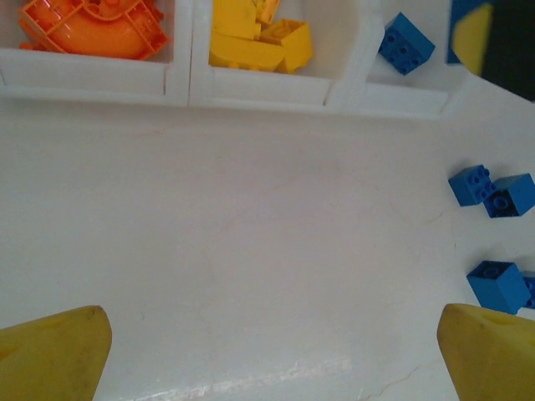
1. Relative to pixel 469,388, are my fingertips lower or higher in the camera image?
Higher
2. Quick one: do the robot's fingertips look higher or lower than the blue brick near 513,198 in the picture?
Lower
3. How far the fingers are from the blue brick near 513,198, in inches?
13.2in
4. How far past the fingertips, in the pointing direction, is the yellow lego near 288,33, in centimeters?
22.7cm
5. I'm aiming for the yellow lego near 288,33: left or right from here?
Right
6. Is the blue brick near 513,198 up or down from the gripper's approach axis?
Down
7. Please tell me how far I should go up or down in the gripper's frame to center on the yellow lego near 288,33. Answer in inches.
3.1in up
